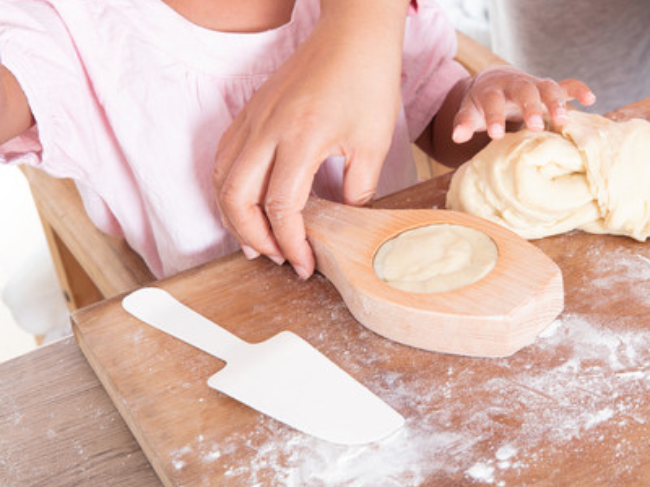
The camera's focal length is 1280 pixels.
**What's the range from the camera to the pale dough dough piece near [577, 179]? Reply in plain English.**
Roughly 97.2 centimetres from the viewpoint.

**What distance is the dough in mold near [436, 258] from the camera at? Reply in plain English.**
I'd estimate 92.3 centimetres.

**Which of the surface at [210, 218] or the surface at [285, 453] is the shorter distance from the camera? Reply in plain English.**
The surface at [285, 453] is the nearer one.

